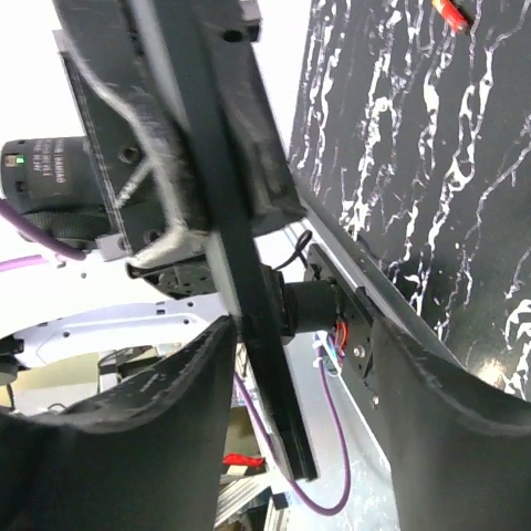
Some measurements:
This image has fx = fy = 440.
Operator check: the orange-tipped battery left or right of TCP?
Right.
How much reach is still needed along the approach axis to get level with the orange-tipped battery? (Unit: cm)
Approximately 27.9 centimetres.
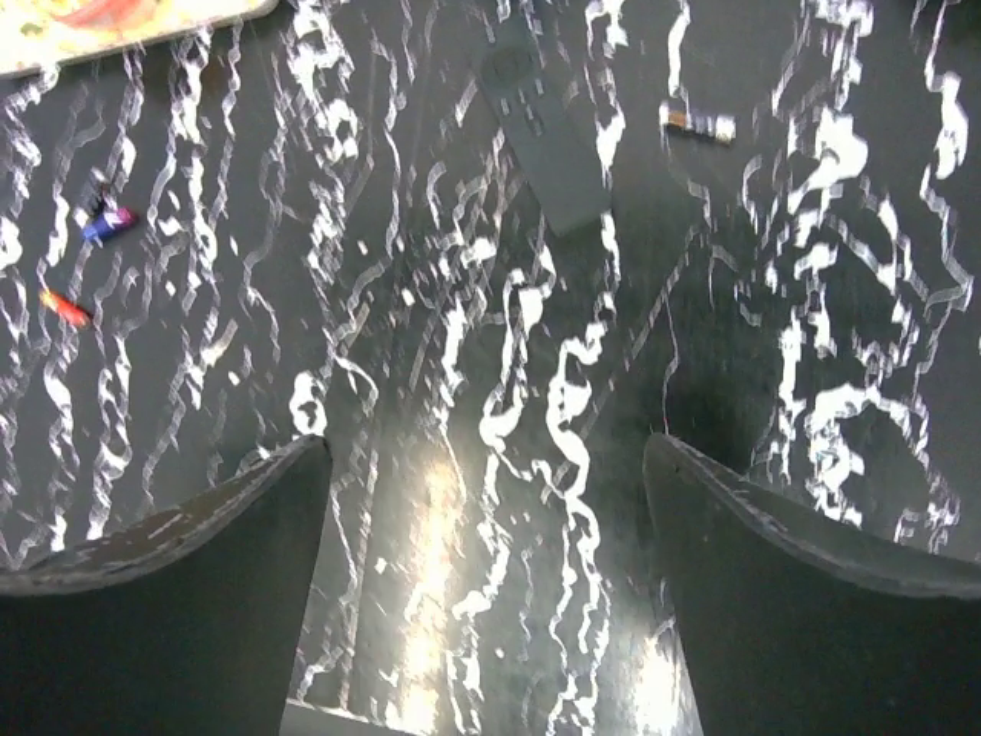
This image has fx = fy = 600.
Operator check: the remote control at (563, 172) left or right of TCP?
Right.
How much reach is still needed along the approach axis to get level with the remote control? (Unit: cm)
Approximately 24.7 centimetres.
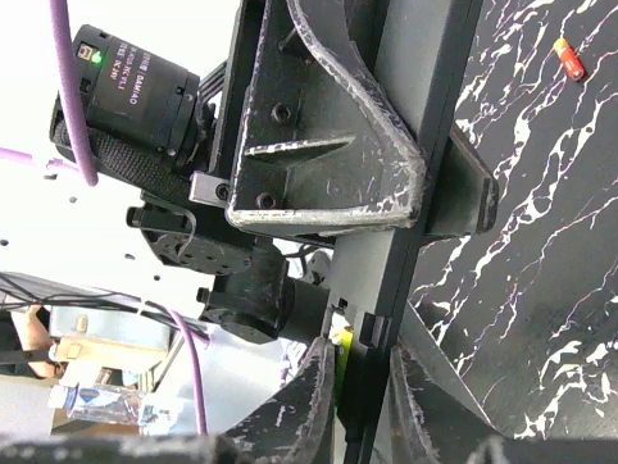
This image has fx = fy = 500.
Operator check: the orange-tipped battery left or right of TCP?
Right.
How much reach is still needed along the approach axis to get level with the orange-tipped battery? (Unit: cm)
Approximately 31.7 centimetres.
